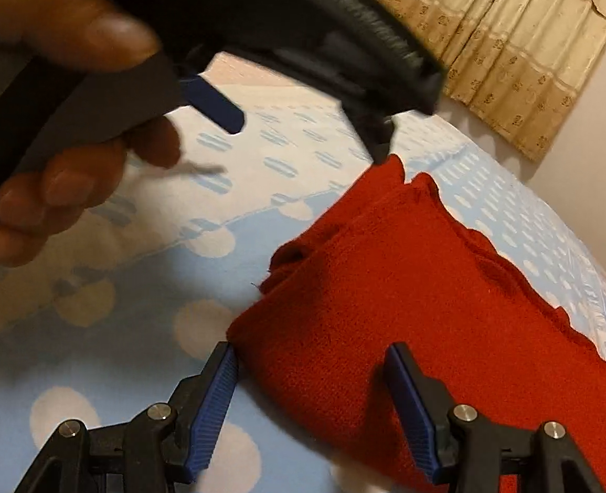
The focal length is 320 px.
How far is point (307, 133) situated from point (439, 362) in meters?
0.280

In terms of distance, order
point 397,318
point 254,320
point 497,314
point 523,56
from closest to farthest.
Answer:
point 254,320 → point 397,318 → point 497,314 → point 523,56

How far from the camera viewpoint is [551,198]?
167.5cm

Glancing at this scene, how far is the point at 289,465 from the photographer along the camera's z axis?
95 millimetres

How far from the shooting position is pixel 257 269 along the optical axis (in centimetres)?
16.3

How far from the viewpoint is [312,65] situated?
3.77 inches

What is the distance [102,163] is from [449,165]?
583 mm

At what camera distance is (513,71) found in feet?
4.936

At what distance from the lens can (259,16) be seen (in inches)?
2.89

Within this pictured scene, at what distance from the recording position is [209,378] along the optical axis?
8.9 centimetres

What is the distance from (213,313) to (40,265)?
87 millimetres

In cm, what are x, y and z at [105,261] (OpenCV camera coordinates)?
(-9.1, 0.6, 12.9)

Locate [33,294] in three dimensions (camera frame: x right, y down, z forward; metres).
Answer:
(-0.115, 0.018, 0.100)

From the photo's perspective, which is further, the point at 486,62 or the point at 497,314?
the point at 486,62

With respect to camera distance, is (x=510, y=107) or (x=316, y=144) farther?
(x=510, y=107)

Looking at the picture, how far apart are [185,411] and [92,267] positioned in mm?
88

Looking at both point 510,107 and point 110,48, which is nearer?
point 110,48

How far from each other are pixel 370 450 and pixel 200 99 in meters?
0.209

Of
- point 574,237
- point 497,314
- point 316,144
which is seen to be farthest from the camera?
point 574,237

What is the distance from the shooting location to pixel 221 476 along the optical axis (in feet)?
0.273

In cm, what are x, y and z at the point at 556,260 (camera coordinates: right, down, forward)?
(47.5, 1.8, 46.7)

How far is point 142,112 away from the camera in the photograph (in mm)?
84

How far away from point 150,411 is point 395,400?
8.1cm
